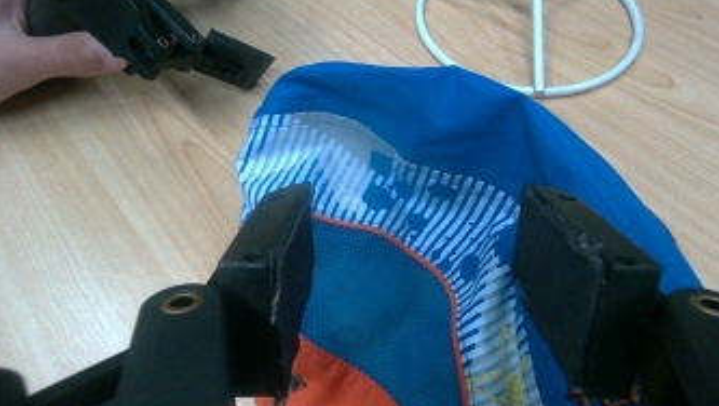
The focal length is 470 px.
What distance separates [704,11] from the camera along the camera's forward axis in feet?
0.946

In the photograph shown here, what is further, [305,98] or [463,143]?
[305,98]

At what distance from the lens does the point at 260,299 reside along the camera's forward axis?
7.4 cm

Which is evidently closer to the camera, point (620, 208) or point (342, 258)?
point (620, 208)

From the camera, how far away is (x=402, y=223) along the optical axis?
19.0cm

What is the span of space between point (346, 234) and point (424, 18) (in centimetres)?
17.8

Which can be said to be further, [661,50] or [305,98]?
[661,50]

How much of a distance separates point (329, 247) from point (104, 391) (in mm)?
123

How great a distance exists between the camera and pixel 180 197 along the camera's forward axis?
0.790ft

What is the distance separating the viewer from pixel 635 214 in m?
0.112

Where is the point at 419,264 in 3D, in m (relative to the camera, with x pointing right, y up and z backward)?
(0.024, -0.024, -0.186)

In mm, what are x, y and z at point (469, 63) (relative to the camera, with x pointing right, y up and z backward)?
(66, 83, -277)

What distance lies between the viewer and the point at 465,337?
0.152 m

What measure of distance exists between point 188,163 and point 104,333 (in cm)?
9.3

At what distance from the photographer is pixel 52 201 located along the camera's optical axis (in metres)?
0.244

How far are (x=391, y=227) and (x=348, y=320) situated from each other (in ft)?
0.131

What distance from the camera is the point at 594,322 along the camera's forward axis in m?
0.073
